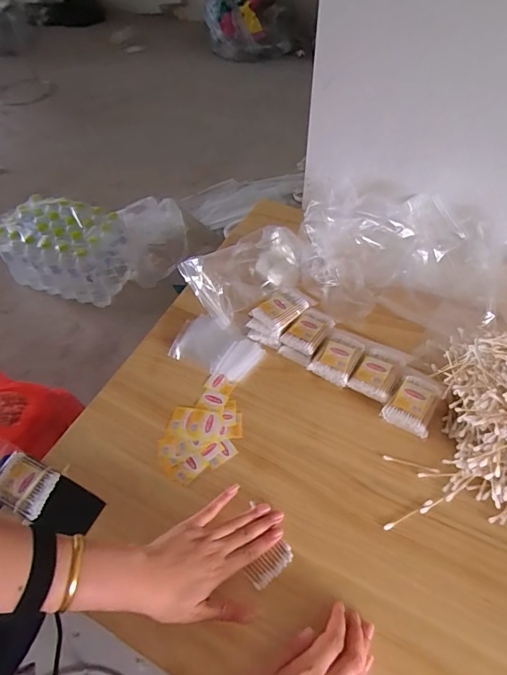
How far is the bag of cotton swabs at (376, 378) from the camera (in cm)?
61.0
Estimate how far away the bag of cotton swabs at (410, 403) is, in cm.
58.0
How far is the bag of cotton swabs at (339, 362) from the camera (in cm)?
63.0
